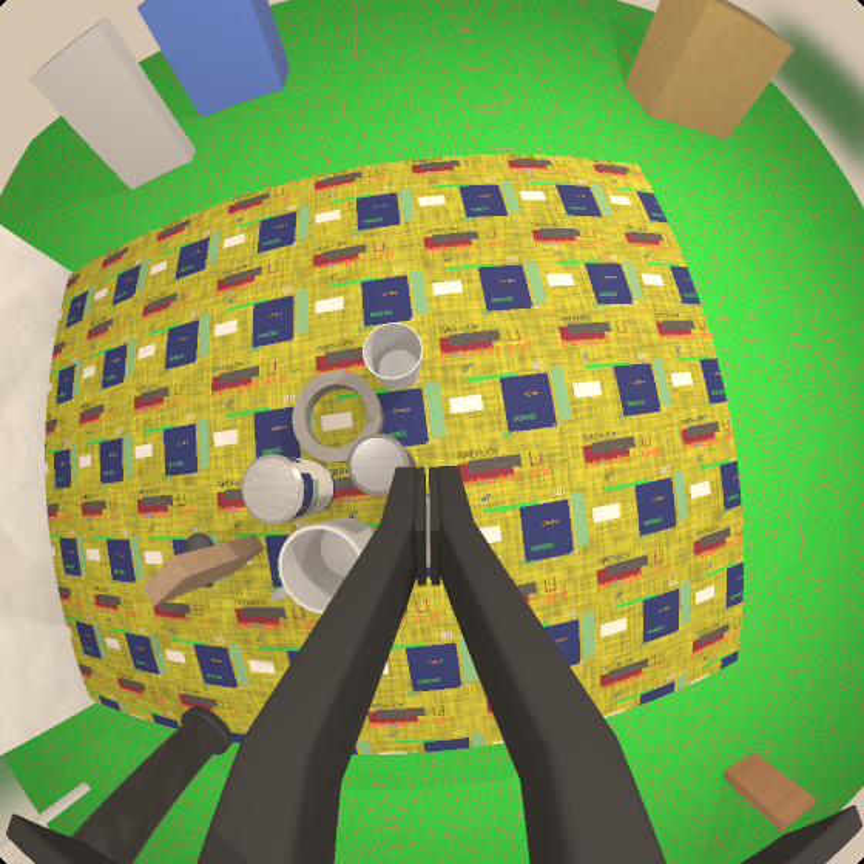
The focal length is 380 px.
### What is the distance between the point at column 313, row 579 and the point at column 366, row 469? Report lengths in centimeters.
16.2

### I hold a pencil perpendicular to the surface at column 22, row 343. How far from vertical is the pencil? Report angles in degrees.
90

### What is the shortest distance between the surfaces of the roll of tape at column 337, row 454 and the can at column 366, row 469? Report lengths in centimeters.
1.1

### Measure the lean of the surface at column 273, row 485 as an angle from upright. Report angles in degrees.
90

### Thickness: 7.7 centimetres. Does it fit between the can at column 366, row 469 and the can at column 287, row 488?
No

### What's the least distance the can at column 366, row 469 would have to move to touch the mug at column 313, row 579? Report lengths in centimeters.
4.4

